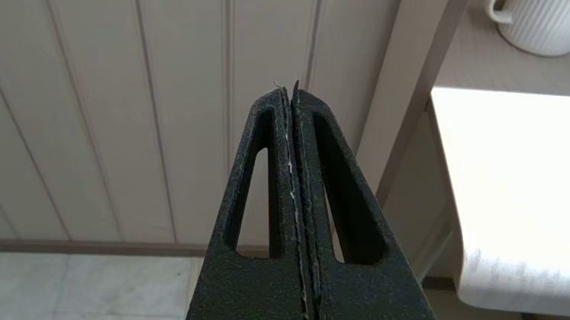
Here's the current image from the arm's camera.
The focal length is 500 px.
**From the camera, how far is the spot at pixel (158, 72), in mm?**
The camera sees the spot at pixel (158, 72) at a depth of 738 mm.

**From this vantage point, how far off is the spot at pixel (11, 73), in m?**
Relative to the camera, the spot at pixel (11, 73) sits at a depth of 0.727 m.

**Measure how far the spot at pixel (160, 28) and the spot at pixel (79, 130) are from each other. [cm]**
The distance separating the spot at pixel (160, 28) and the spot at pixel (79, 130) is roughly 27.0 cm.

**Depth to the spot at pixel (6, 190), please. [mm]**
Relative to the camera, the spot at pixel (6, 190) sits at a depth of 950 mm.

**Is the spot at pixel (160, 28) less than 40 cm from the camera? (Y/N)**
N

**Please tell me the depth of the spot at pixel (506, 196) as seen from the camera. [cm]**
The spot at pixel (506, 196) is at a depth of 45.4 cm.

